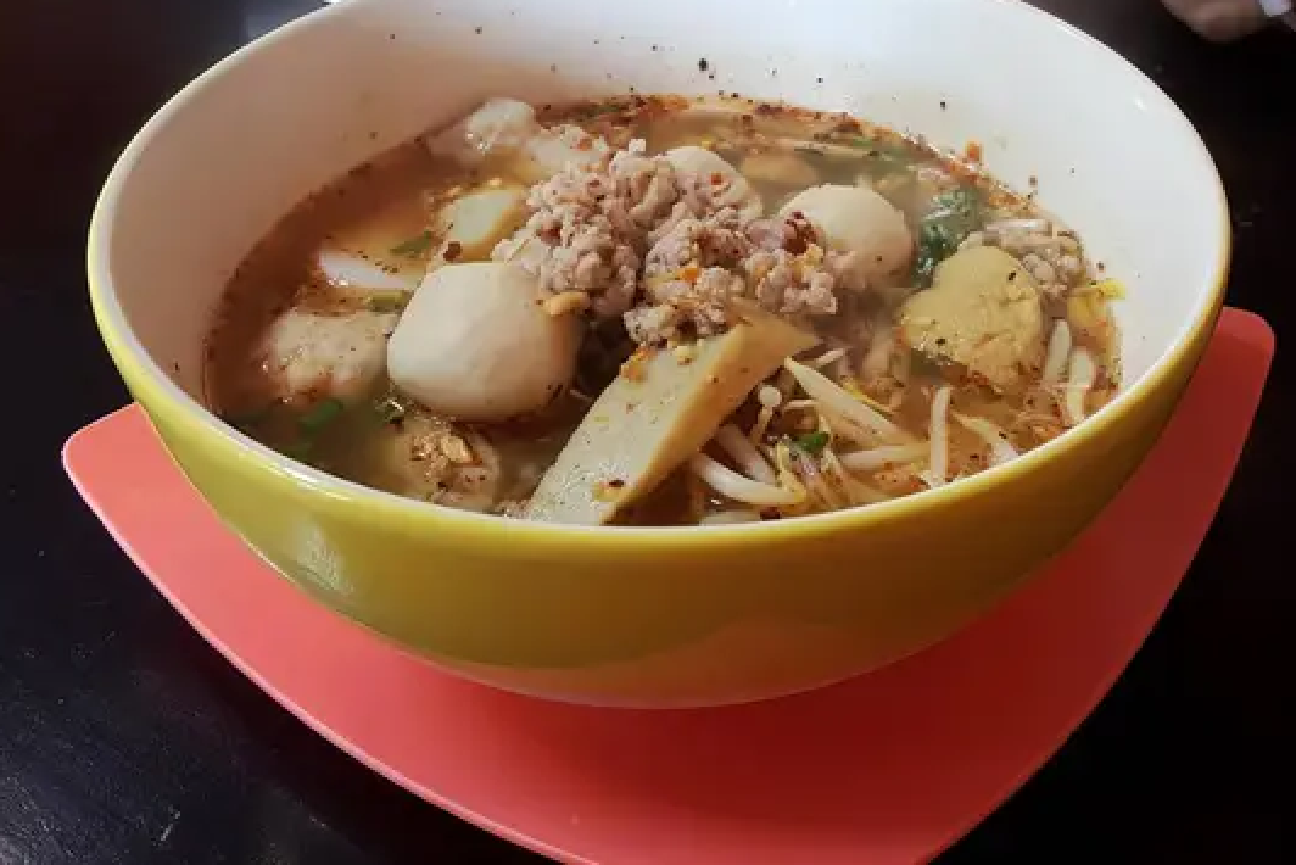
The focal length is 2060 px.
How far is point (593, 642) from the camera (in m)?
0.297
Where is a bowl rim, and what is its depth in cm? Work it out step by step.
Pixel: (622, 537)
Opposite edges: (105, 342), (1226, 274)
Size in pixels = √((1226 − 105)² + (342 − 274)²) = 1123 px
Physical size ≈ 15.8 cm
Distance = focal length × physical size / size in pixels = 2060 × 15.8 / 1123 = 29.0 cm
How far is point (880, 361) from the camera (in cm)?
39.5
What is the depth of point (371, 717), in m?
0.340
